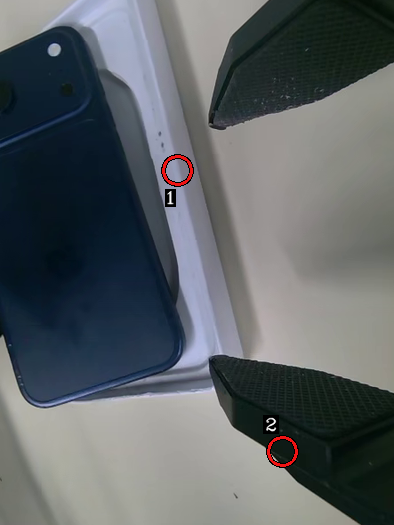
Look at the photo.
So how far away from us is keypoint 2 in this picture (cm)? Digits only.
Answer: 6.2
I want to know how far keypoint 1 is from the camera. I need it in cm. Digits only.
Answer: 15.2
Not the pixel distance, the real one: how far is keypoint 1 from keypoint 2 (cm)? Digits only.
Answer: 11.9
